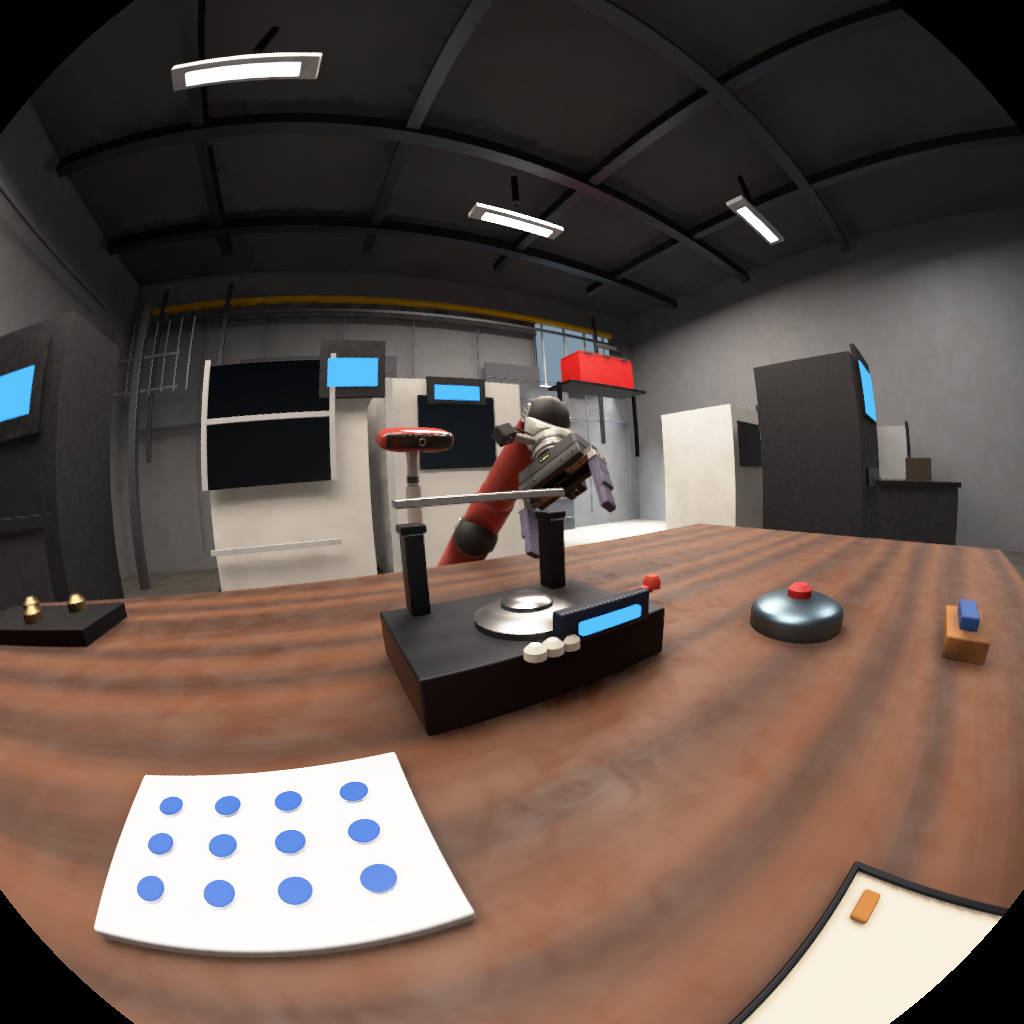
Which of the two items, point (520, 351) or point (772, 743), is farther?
point (520, 351)

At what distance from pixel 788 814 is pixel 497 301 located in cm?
788.7

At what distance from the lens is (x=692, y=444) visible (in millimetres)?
4816

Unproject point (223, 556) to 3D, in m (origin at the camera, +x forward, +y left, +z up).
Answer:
(2.223, 2.094, -0.323)

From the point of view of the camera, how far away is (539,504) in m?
0.55

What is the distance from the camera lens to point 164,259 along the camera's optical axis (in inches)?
126.08

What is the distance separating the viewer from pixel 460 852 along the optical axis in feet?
0.41

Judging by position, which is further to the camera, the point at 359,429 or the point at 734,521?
the point at 734,521

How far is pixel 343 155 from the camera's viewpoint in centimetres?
268.4

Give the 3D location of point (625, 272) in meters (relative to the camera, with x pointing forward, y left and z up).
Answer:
(5.584, -1.978, 4.174)

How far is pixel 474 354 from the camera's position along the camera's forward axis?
658.2 cm

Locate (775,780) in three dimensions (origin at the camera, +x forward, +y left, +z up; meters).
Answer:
(0.135, -0.141, -0.144)

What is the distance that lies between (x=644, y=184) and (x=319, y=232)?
15.039 feet

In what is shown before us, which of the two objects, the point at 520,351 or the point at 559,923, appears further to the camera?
the point at 520,351

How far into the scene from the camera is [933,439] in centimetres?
296.9

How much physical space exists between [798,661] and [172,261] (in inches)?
296.10

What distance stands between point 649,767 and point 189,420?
6.76 m

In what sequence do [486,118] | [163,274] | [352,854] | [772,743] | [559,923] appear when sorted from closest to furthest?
[559,923] < [352,854] < [772,743] < [486,118] < [163,274]

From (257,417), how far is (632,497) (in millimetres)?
7650

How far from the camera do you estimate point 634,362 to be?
8.31m

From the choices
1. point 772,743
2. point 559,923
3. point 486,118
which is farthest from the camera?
point 486,118

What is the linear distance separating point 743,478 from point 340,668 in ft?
17.09

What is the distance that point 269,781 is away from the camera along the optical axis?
145mm
